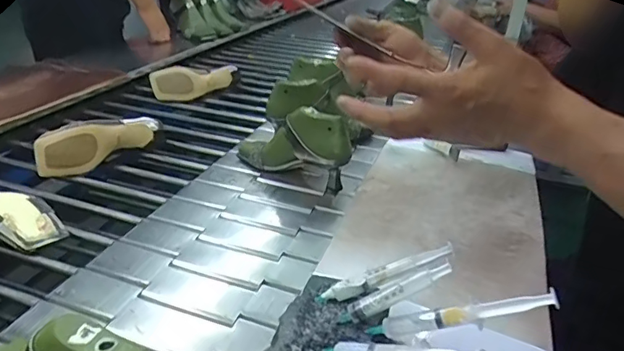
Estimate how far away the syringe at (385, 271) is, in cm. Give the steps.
Edges: (318, 300), (453, 248)
True size: about 13.5 cm
Size in pixels = sqrt((453 - 318)^2 + (300 - 248)^2) = 145 px
Focal length: about 490 px
Distance = focal length * true size / size in pixels = 490 * 13.5 / 145 = 45.6 cm
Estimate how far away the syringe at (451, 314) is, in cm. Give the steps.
Edges: (366, 332), (557, 298)
True size: about 15.5 cm
Size in pixels = sqrt((557 - 366)^2 + (332 - 298)^2) = 194 px
Distance = focal length * true size / size in pixels = 490 * 15.5 / 194 = 39.1 cm
